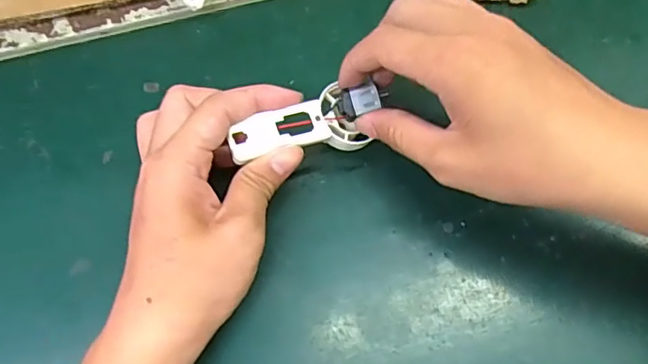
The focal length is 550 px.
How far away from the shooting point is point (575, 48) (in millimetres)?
376

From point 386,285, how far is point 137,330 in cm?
14.4

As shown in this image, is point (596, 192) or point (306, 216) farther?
point (306, 216)

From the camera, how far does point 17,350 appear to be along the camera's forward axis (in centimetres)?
31.5

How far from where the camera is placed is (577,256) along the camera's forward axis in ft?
1.054

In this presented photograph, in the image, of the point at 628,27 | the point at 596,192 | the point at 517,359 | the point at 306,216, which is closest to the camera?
the point at 596,192

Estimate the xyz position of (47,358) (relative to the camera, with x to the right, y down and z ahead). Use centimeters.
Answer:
(-15.8, 10.1, 31.3)

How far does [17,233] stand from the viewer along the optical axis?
340 mm

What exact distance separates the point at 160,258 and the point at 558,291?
222 mm

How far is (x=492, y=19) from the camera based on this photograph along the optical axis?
0.842 ft

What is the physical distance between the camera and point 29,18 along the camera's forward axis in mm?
387

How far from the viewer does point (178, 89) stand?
0.300 m

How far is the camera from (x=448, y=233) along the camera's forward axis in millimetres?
333

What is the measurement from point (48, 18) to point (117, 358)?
262mm

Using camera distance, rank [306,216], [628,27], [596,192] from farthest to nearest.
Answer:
[628,27]
[306,216]
[596,192]

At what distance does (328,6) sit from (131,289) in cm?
24.1

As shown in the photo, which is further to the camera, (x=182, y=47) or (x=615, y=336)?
(x=182, y=47)

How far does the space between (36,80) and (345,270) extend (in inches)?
9.82

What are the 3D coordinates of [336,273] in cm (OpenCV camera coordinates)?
(0.7, 5.4, 32.6)

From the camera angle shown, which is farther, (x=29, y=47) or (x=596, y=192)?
(x=29, y=47)

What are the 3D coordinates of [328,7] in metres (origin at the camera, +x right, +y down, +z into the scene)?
(0.003, -0.125, 0.391)

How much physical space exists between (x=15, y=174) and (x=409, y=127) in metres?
0.255

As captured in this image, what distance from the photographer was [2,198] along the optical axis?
1.145 feet
